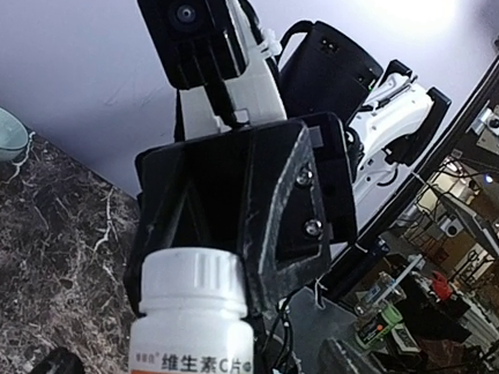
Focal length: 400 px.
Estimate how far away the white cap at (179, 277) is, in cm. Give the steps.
Real span ≈ 2.6 cm
Edge pixels: (142, 276), (244, 281)
Span in the image = √((244 − 142)² + (281 − 276)²) = 102 px
Depth = focal length × real span / span in the image = 400 × 2.6 / 102 = 10.2 cm
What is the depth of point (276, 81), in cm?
19.6
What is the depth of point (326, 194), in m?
0.17
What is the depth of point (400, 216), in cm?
78.6
